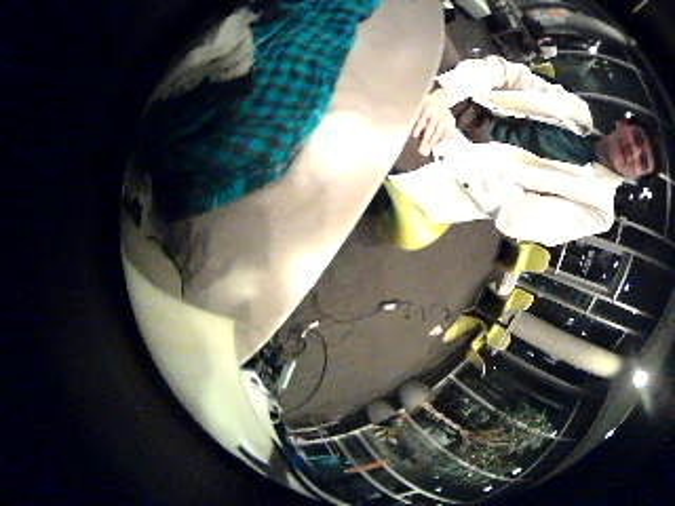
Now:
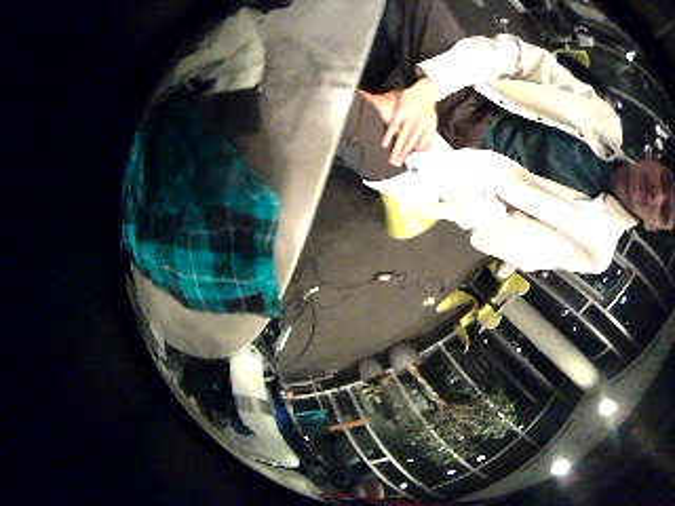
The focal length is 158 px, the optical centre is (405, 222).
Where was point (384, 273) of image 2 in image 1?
[388, 302]
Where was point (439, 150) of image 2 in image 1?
[461, 139]
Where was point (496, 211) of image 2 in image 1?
[513, 190]
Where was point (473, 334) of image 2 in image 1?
[486, 356]
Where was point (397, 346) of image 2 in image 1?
[407, 384]
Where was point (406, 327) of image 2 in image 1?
[414, 361]
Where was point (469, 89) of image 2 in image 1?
[468, 101]
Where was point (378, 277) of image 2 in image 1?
[383, 307]
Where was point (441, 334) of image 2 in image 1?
[450, 366]
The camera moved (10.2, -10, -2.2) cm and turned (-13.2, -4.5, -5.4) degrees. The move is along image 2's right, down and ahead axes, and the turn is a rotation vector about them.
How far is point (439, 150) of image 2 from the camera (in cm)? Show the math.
In image 1: (461, 139)
Lens distortion: too large to triangulate
Estimated depth: about 28.6 cm
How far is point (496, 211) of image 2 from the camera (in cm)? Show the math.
In image 1: (513, 190)
Lens distortion: too large to triangulate
Estimated depth: about 29.6 cm
